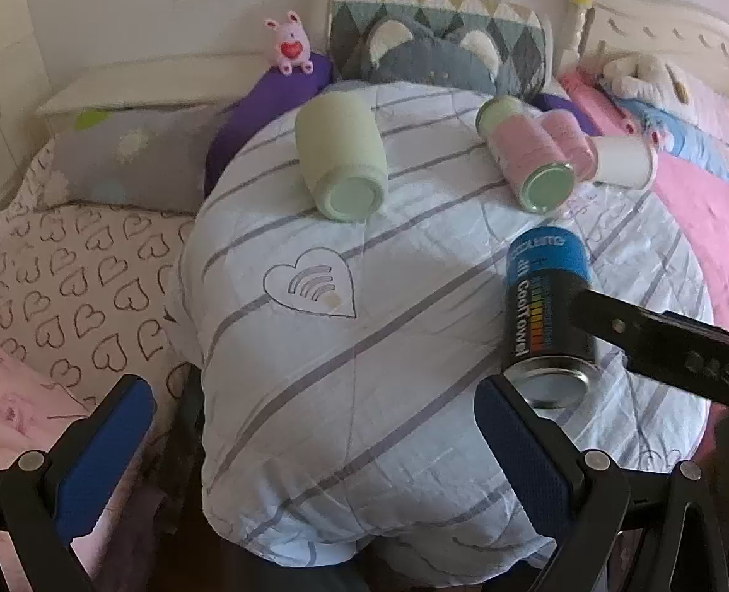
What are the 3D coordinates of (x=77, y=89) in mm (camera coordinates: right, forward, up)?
(-1123, 1071, 820)

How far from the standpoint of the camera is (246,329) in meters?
0.256

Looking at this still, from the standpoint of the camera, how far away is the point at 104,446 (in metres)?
0.074

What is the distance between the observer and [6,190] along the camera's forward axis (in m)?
1.154

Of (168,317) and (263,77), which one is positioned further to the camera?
(263,77)

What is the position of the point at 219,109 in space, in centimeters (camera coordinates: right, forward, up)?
(-38.9, 92.8, 51.4)

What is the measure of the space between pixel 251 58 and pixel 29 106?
45.50 inches

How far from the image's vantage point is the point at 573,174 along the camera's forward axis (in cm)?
32.8

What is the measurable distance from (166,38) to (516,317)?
1607 millimetres

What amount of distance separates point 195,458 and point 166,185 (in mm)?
679

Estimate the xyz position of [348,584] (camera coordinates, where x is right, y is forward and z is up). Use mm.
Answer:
(-5, 326, -303)

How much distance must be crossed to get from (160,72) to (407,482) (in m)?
1.517

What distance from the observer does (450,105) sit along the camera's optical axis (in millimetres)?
492

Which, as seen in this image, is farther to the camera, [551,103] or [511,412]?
[551,103]

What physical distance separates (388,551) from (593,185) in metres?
0.488

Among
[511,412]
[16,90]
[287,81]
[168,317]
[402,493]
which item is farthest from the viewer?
[16,90]

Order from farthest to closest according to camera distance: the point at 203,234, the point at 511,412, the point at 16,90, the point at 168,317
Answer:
the point at 16,90 > the point at 168,317 > the point at 203,234 > the point at 511,412

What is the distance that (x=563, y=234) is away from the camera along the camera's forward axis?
252 millimetres

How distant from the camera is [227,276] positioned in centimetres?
28.0

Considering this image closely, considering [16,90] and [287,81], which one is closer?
[287,81]

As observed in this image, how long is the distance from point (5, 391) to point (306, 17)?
1234 mm

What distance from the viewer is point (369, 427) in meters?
0.224

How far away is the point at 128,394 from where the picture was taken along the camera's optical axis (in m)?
0.088
